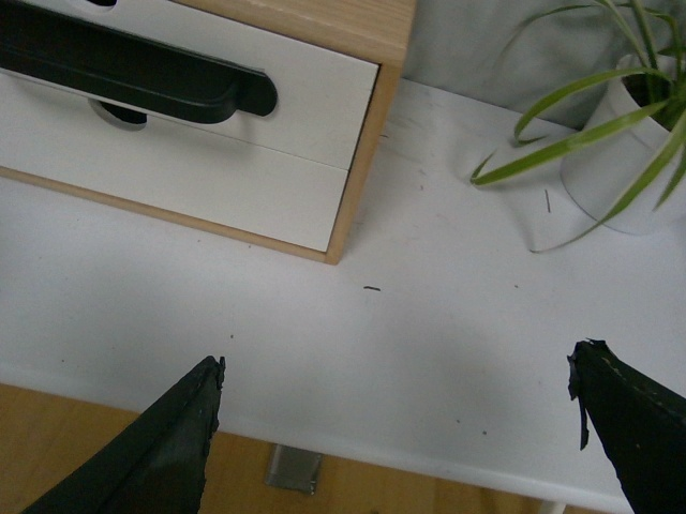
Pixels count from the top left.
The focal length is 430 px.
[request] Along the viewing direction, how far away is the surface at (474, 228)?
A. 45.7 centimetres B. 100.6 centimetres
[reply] A
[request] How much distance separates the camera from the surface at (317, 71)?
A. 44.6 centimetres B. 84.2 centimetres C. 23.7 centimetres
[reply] C
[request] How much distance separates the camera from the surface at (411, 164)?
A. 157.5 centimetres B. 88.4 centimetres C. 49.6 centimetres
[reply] C
